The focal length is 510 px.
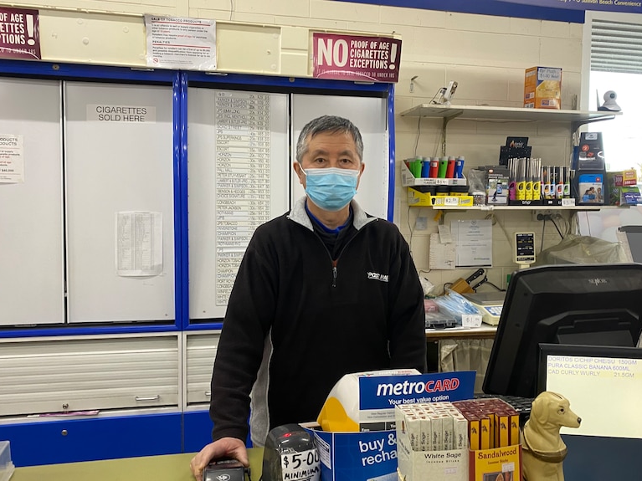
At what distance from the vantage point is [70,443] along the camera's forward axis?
257 cm

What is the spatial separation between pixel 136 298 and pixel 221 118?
1052mm

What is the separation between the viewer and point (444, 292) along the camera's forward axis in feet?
11.5

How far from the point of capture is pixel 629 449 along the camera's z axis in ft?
3.24

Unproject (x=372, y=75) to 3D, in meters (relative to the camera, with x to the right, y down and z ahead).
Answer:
(0.27, -0.88, 2.68)

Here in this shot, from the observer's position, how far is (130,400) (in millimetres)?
2669

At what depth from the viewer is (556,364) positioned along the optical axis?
1.02 metres

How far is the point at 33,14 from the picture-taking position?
2.36 m

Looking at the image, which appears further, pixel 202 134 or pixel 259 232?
pixel 202 134

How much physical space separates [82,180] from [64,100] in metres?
0.40

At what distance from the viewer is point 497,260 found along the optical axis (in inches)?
142

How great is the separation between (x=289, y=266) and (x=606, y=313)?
2.88 feet

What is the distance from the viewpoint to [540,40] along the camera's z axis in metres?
3.57

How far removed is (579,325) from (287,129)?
77.1 inches

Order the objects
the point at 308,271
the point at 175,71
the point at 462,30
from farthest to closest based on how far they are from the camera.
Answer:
the point at 462,30
the point at 175,71
the point at 308,271

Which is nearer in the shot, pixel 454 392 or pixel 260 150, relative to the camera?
pixel 454 392

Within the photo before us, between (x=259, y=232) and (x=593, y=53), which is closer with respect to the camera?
(x=259, y=232)

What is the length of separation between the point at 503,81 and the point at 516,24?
1.35 feet

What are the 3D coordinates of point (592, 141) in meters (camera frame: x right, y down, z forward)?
(1.84, -0.67, 3.38)

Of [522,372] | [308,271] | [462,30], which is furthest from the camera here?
[462,30]

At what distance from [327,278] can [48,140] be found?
71.8 inches

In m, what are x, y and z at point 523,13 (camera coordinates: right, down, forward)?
(1.42, -1.59, 3.51)

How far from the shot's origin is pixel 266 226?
1597mm
